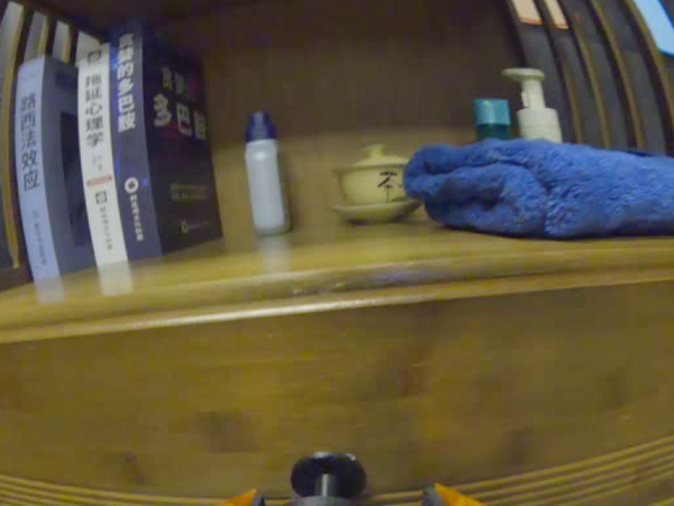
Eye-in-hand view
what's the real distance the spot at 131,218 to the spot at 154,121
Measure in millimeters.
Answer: They're about 103 millimeters apart.
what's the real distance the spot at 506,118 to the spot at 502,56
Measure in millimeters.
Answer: They're about 151 millimeters apart.
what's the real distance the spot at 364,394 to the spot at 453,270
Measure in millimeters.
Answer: They're about 59 millimeters apart.
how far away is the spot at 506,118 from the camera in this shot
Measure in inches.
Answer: It's roughly 16.2 inches from the lens.
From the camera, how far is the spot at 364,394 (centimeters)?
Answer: Around 14.0 centimeters.
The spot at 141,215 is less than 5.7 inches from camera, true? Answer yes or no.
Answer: No.
